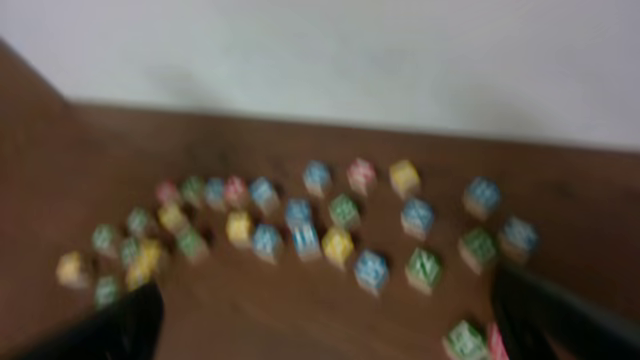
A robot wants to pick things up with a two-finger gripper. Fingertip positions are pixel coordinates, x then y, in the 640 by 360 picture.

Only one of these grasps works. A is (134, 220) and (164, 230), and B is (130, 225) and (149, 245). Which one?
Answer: A

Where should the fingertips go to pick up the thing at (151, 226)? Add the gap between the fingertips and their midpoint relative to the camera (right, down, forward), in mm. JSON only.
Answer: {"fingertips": [[133, 238], [154, 212]], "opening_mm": 54, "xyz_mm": [-291, 79, 544]}

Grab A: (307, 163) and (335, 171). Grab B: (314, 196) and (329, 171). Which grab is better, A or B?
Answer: B

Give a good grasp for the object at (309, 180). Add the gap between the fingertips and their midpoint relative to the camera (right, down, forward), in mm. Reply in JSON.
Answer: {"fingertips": [[302, 190], [336, 176]], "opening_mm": 58, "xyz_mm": [4, 8, 509]}

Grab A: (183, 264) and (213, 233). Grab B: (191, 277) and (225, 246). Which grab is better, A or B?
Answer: A

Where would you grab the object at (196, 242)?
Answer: [[180, 261], [213, 232]]

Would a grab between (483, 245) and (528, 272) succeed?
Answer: No

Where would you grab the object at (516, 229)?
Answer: [[494, 229], [539, 254]]

